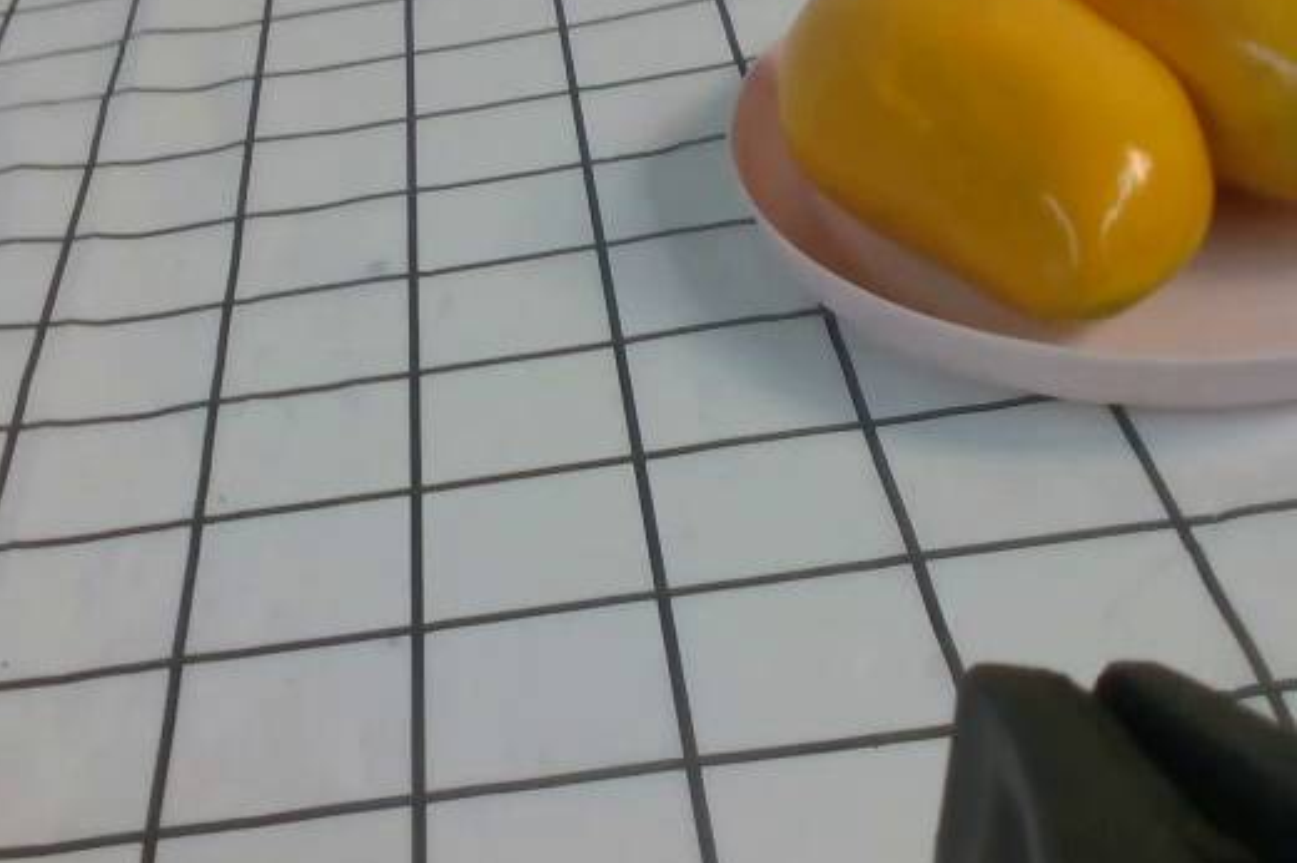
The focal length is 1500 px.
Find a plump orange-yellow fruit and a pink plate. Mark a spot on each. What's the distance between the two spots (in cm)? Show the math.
Plump orange-yellow fruit: at (961, 103), depth ≈ 30.1 cm
Pink plate: at (1210, 345), depth ≈ 30.9 cm
Offset across the image ≈ 7.1 cm
Depth offset = 30.9 - 30.1 = 0.8 cm
Straight-line distance = √(offset across the image² + depth offset²) = √(7.1² + 0.8²) = 7.1 cm
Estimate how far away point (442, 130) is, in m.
0.426
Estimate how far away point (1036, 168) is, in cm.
29.0
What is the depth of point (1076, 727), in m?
0.092
